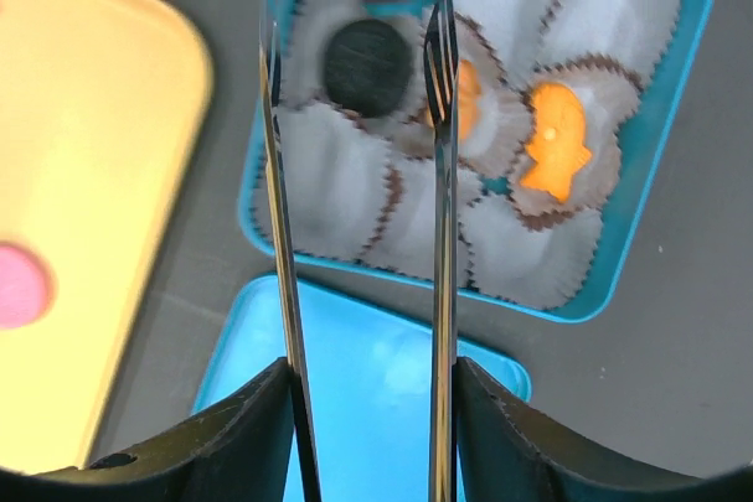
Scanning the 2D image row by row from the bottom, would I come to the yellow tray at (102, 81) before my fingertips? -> nope
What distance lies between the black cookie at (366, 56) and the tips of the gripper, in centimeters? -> 16.9 cm
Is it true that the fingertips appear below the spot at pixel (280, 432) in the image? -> nope
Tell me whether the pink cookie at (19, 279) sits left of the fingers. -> yep
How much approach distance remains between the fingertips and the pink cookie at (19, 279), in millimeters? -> 93 mm
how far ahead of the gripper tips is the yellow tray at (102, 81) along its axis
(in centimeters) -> 16.2 cm
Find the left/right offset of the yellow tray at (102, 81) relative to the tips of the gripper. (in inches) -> 5.5 in left
